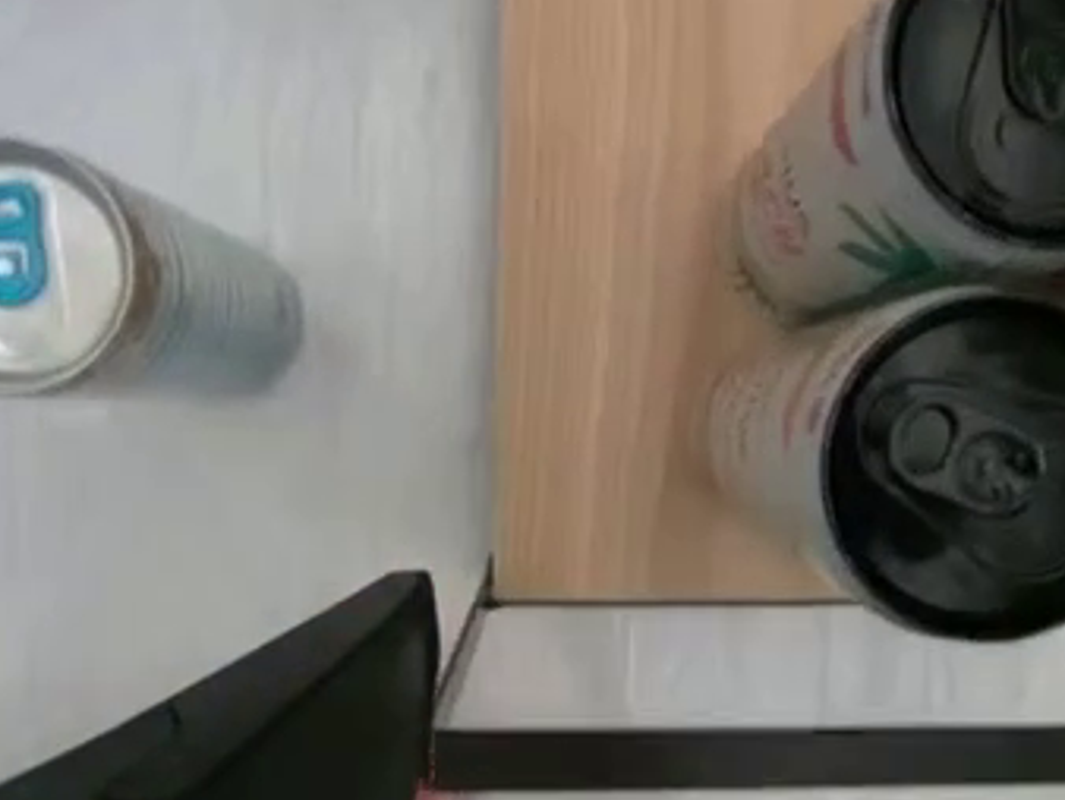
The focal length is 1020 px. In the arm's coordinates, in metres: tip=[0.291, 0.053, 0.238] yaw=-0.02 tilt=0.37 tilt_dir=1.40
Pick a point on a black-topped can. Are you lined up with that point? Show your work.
Black-topped can: pixel (931, 445)
Spot straight below the gripper: (657, 526)
Error right in the picture ≈ 0.034 m
Error up in the picture ≈ 0.022 m
Picture right, in the arm's axes = (cos(yaw), sin(yaw)) = (cos(-0.02), sin(-0.02)) = (1.000, -0.020)
Picture up, in the arm's axes = (-sin(yaw), cos(yaw)) = (0.020, 1.000)
Move = error right × picture right + error up × picture up = 0.034 × (1.000, -0.020) + 0.022 × (0.020, 1.000) = (0.034, 0.021) m
Goal = tip + move = (0.291, 0.053) + (0.034, 0.021) = (0.325, 0.074) m
Length of the move = √(0.034² + 0.021²) = 0.040 m
Lined up (within 0.02 m)? 0.040 ≥ 0.02, so no
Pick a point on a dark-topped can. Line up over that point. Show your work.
Dark-topped can: pixel (987, 137)
Spot straight below the gripper: (657, 526)
Error right in the picture ≈ 0.042 m
Error up in the picture ≈ 0.069 m
Picture right, in the arm's axes = (cos(yaw), sin(yaw)) = (cos(-0.02), sin(-0.02)) = (1.000, -0.020)
Picture up, in the arm's axes = (-sin(yaw), cos(yaw)) = (0.020, 1.000)
Move = error right × picture right + error up × picture up = 0.042 × (1.000, -0.020) + 0.069 × (0.020, 1.000) = (0.043, 0.068) m
Goal = tip + move = (0.291, 0.053) + (0.043, 0.068) = (0.334, 0.121) m
Length of the move = √(0.043² + 0.068²) = 0.080 m
Already lined up (within 0.02 m)? 0.080 ≥ 0.02, so no
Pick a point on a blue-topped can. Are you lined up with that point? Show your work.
Blue-topped can: pixel (55, 285)
Spot straight below the gripper: (657, 526)
Error right in the picture ≈ -0.128 m
Error up in the picture ≈ 0.054 m
Picture right, in the arm's axes = (cos(yaw), sin(yaw)) = (cos(-0.02), sin(-0.02)) = (1.000, -0.020)
Picture up, in the arm's axes = (-sin(yaw), cos(yaw)) = (0.020, 1.000)
Move = error right × picture right + error up × picture up = -0.128 × (1.000, -0.020) + 0.054 × (0.020, 1.000) = (-0.127, 0.057) m
Goal = tip + move = (0.291, 0.053) + (-0.127, 0.057) = (0.164, 0.110) m
Length of the move = √((-0.127)² + 0.057²) = 0.139 m
Lined up (within 0.02 m)? 0.139 ≥ 0.02, so no
